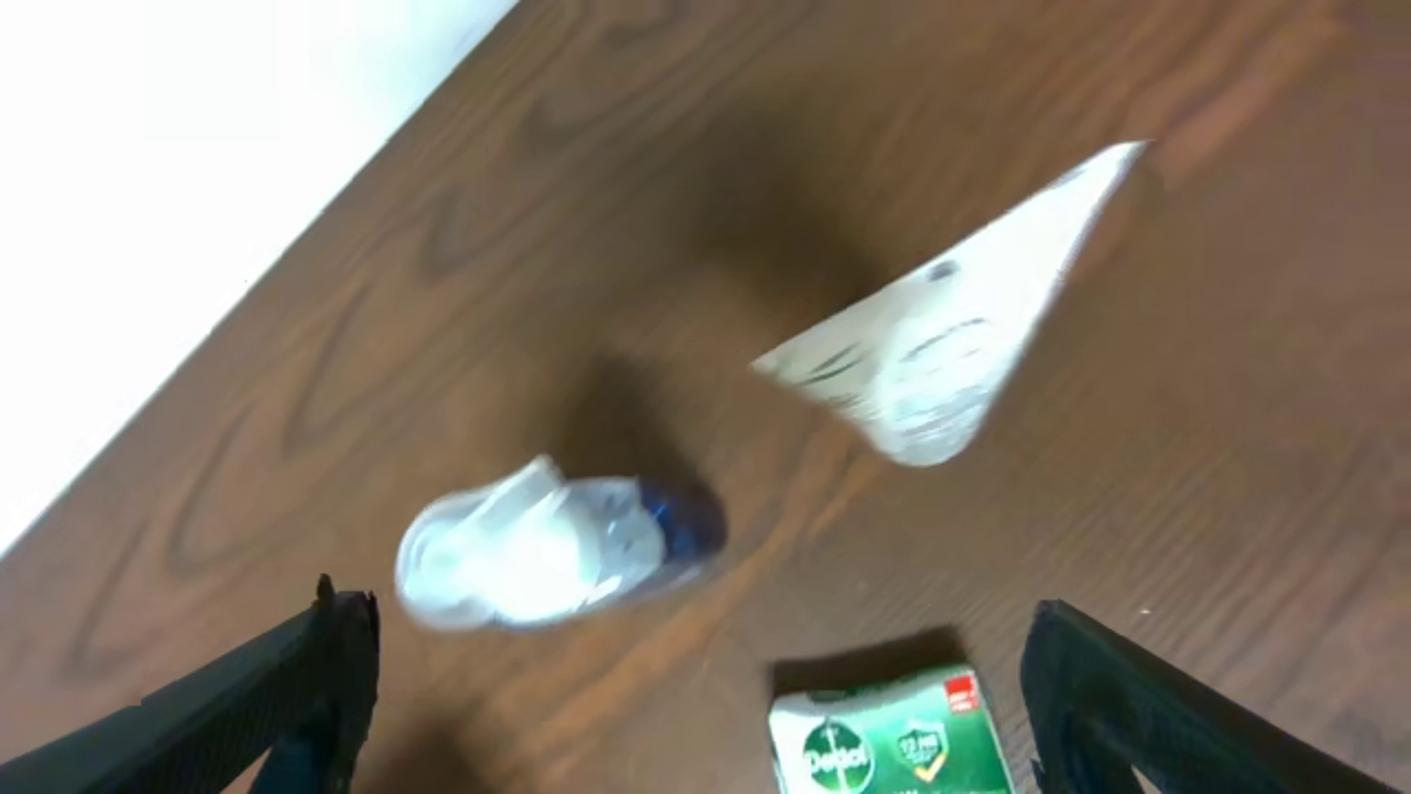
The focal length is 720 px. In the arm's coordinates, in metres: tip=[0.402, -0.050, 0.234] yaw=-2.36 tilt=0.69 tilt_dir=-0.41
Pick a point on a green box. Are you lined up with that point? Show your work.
Green box: pixel (880, 739)
Where the gripper would land if lowered vertically: (857, 578)
Offset right in the picture: about 0.009 m
Offset up in the picture: about -0.060 m
Picture right, in the arm's axes = (cos(yaw), sin(yaw)) = (cos(-2.36), sin(-2.36)) = (-0.710, -0.704)
Picture up, in the arm's axes = (-sin(yaw), cos(yaw)) = (0.704, -0.710)
Move = offset right * picture right + offset up * picture up = 0.009 * (-0.710, -0.704) + (-0.060) * (0.704, -0.710) = (-0.049, 0.036) m
Goal = tip + move = (0.402, -0.050) + (-0.049, 0.036) = (0.353, -0.014) m
Distance to move = sqrt((-0.049)^2 + 0.036^2) = 0.061 m
Lined up (within 0.02 m)? 0.061 >= 0.02, so no
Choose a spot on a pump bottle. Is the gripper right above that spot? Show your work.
Pump bottle: pixel (552, 550)
Where the gripper would land if lowered vertically: (857, 578)
Offset right in the picture: about -0.076 m
Offset up in the picture: about 0.012 m
Picture right, in the arm's axes = (cos(yaw), sin(yaw)) = (cos(-2.36), sin(-2.36)) = (-0.710, -0.704)
Picture up, in the arm's axes = (-sin(yaw), cos(yaw)) = (0.704, -0.710)
Move = offset right * picture right + offset up * picture up = -0.076 * (-0.710, -0.704) + 0.012 * (0.704, -0.710) = (0.062, 0.045) m
Goal = tip + move = (0.402, -0.050) + (0.062, 0.045) = (0.464, -0.005) m
Distance to move = sqrt(0.062^2 + 0.045^2) = 0.077 m
Lined up (within 0.02 m)? 0.077 >= 0.02, so no
